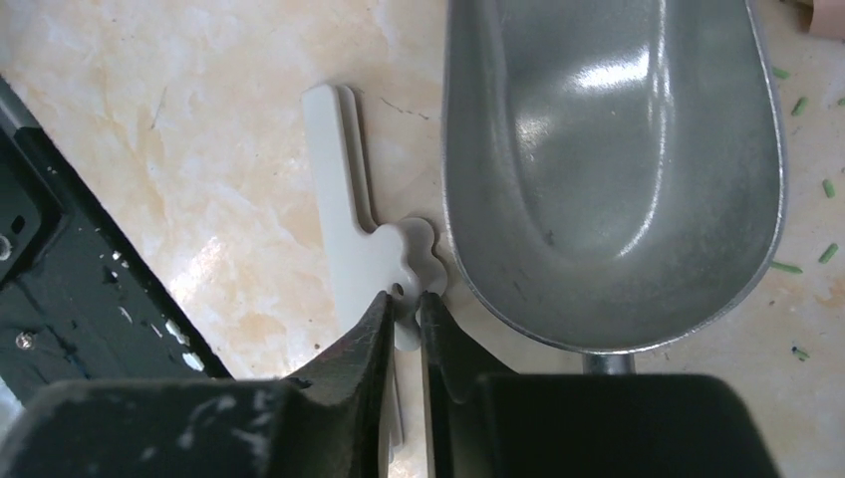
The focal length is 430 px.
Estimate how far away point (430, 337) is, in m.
0.102
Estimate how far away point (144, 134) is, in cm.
19.4
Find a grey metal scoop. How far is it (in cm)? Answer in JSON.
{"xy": [614, 179], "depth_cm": 13.3}
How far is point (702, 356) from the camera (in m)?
0.143
